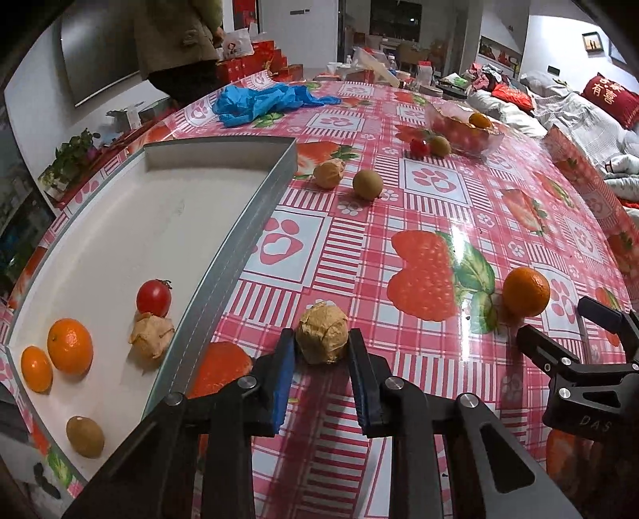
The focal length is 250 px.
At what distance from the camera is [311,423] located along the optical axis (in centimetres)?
10.4

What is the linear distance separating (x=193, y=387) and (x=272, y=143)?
0.20 m

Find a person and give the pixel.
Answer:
[179,40]

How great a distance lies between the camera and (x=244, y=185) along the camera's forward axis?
0.673 feet

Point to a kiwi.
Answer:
(84, 436)

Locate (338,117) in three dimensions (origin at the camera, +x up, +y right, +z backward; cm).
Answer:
(23.7, 2.5, -32.1)

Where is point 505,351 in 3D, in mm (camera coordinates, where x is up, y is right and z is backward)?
(-50, 117, -120)

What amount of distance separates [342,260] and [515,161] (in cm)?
38.4

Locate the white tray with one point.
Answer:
(255,208)

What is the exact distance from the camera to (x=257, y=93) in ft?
1.12

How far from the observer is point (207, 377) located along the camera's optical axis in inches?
4.52

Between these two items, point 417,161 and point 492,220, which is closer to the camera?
point 492,220

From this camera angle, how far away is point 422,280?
151 mm

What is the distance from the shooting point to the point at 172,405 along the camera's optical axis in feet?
0.19

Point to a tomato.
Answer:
[153,298]

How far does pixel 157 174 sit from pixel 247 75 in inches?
83.21

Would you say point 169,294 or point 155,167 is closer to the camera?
point 169,294

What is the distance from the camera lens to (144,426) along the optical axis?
47 mm

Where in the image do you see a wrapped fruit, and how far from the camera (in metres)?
(151, 335), 0.102 metres

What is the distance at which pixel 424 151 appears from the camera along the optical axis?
0.24 metres

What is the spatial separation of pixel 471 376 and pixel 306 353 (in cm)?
9.5

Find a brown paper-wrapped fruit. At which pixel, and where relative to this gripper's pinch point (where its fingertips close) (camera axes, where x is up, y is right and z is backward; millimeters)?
(322,333), offset (8, 0, 24)

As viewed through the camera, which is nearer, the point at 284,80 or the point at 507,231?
the point at 507,231
